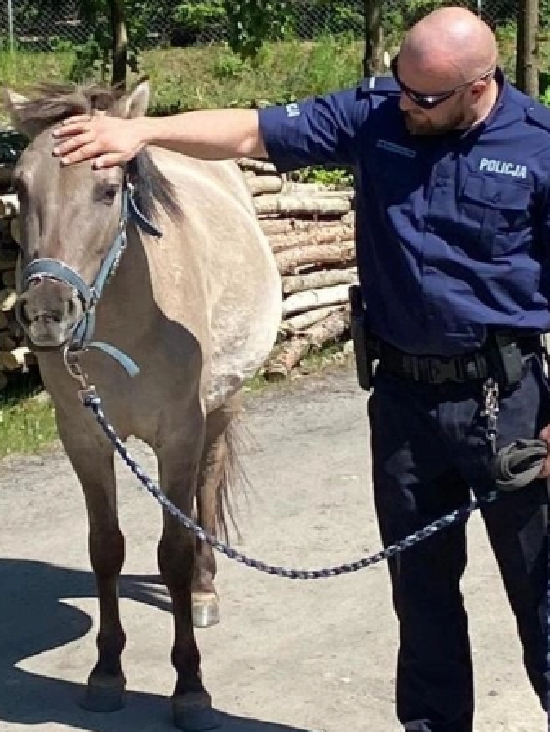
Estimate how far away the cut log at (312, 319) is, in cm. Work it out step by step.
Edges: (281, 332), (343, 305)
Real size ≈ 43.2 cm
Size in pixels = √((343 - 281)² + (332 - 305)²) = 68 px
Focal length ≈ 1610 px
Depth = focal length · real size / size in pixels = 1610 · 43.2 / 68 = 1022.8 cm
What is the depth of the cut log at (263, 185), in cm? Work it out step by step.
Edges: (247, 186), (283, 182)
Real size ≈ 23.7 cm
Size in pixels = √((283 - 247)² + (186 - 182)²) = 36 px
Depth = focal length · real size / size in pixels = 1610 · 23.7 / 36 = 1059.9 cm
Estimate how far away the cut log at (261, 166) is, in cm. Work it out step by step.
Edges: (237, 163), (279, 172)
Real size ≈ 28.6 cm
Size in pixels = √((279 - 237)² + (172 - 163)²) = 43 px
Depth = focal length · real size / size in pixels = 1610 · 28.6 / 43 = 1070.8 cm
